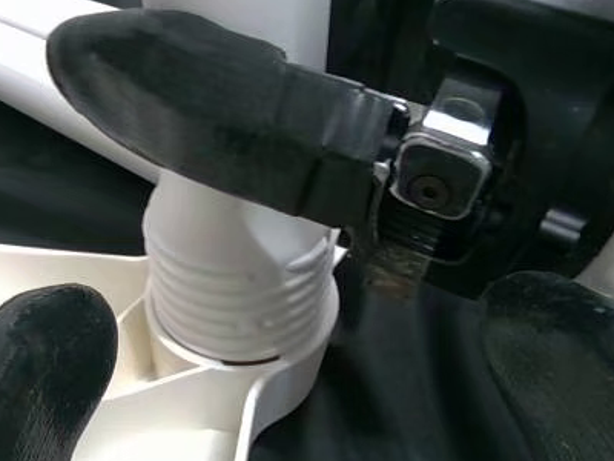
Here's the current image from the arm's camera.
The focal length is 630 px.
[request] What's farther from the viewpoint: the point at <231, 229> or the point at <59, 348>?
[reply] the point at <231, 229>
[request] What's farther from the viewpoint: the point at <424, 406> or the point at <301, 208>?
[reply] the point at <424, 406>
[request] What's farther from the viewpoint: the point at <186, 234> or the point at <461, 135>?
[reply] the point at <186, 234>
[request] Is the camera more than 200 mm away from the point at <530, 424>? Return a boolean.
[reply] false
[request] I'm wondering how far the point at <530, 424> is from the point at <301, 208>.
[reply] about 45 mm
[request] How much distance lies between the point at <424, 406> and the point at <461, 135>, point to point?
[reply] about 134 mm
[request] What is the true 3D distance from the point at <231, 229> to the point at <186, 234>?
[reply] about 12 mm
